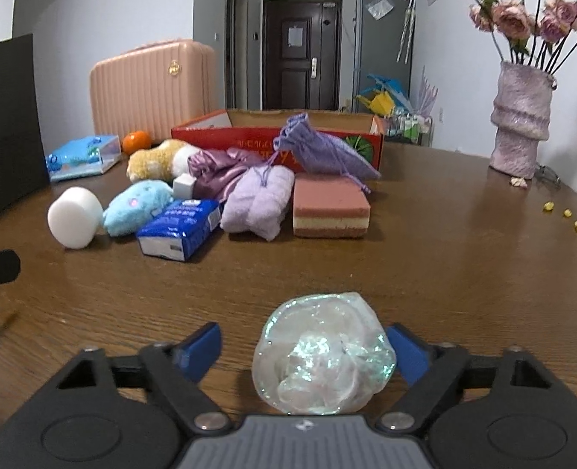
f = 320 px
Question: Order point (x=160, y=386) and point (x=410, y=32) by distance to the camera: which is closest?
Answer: point (x=160, y=386)

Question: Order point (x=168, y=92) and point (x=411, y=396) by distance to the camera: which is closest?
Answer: point (x=411, y=396)

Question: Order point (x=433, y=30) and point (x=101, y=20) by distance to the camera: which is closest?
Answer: point (x=433, y=30)

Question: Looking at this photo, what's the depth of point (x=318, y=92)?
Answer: approx. 14.9 ft

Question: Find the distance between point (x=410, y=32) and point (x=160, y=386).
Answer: approx. 10.8 ft

